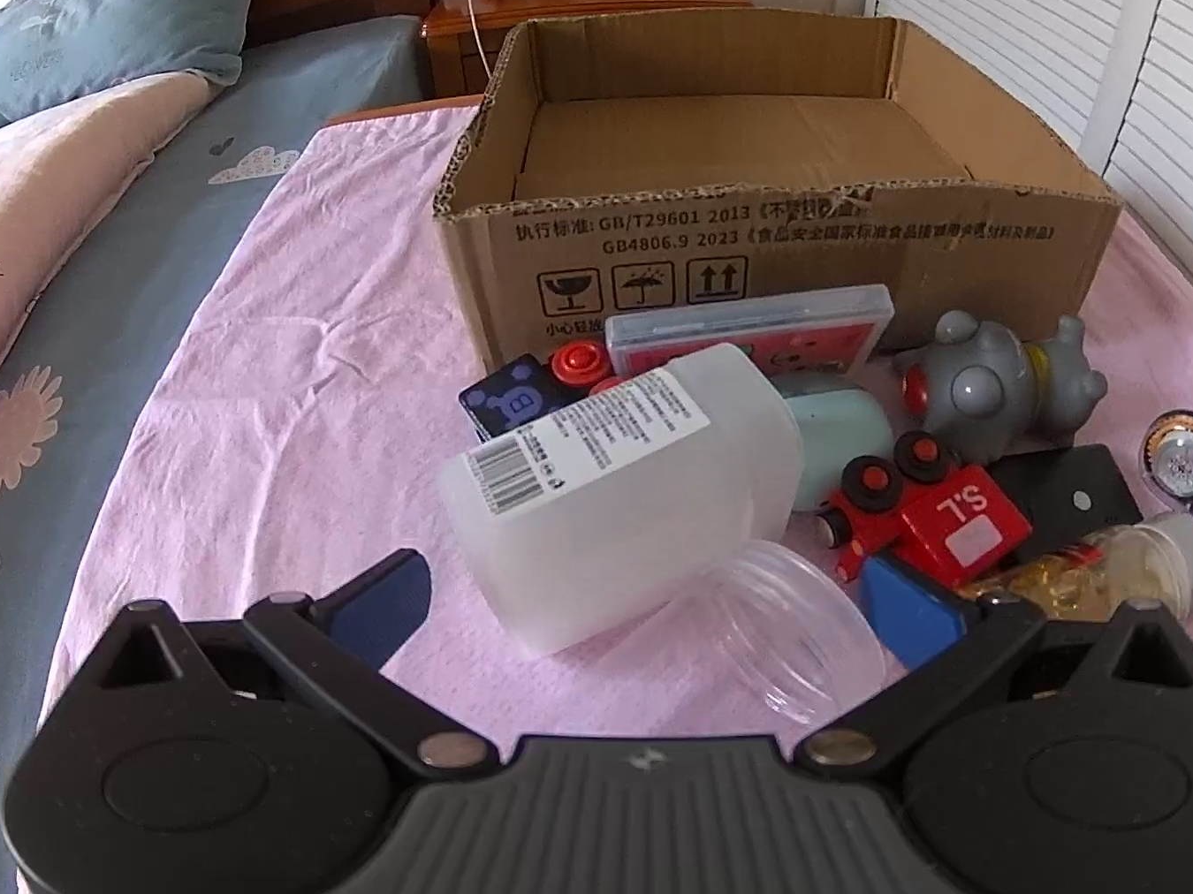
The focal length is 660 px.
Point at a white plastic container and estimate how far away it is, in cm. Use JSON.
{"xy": [582, 518], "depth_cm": 14.4}
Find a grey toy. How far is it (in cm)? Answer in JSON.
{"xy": [980, 390], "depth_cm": 19.8}
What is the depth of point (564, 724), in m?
0.166
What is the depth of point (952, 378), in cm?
20.8
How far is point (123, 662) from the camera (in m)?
0.064
